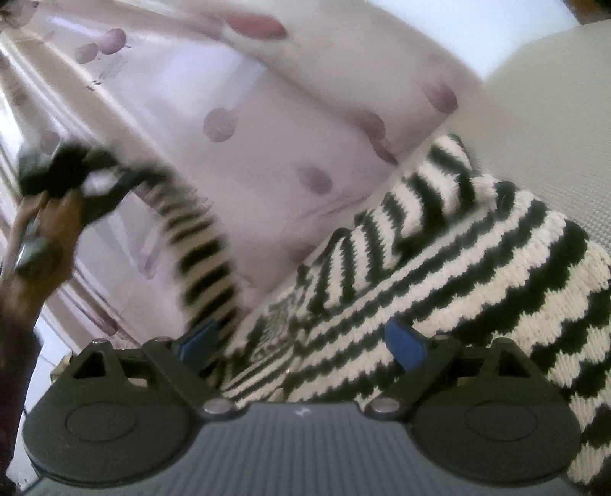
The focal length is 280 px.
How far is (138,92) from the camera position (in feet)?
1.649

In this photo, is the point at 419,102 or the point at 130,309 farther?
the point at 130,309

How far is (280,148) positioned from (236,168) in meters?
0.103

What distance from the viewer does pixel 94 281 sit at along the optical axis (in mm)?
698

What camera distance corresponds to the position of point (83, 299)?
72.7 centimetres

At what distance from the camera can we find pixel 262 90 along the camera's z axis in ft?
1.586

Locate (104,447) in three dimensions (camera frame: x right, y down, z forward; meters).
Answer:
(-0.037, 0.037, 0.034)

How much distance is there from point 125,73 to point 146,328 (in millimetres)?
714

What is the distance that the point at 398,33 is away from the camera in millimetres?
381

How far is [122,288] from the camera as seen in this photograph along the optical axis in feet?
2.334

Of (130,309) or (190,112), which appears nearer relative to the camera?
(190,112)

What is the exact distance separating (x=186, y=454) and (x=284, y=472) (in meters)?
0.018

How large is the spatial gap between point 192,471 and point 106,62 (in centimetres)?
84.4

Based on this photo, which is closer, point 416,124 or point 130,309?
point 416,124

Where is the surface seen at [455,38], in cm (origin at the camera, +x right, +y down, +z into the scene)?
(28.8, -40.5, 36.6)

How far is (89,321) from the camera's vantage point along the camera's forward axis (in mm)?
822

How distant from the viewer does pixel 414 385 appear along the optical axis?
63 millimetres

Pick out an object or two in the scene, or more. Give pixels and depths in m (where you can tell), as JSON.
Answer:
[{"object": "pink spotted pillow", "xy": [267, 114], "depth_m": 0.508}, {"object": "striped knit sweater", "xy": [438, 267]}]
